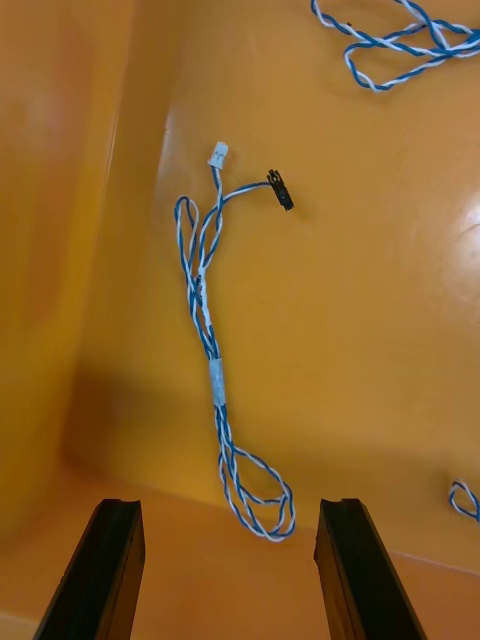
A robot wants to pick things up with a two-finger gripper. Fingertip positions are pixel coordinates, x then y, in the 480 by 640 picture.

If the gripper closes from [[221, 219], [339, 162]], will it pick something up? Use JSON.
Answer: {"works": true}

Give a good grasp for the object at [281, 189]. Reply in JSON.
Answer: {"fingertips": [[246, 208], [313, 173]]}

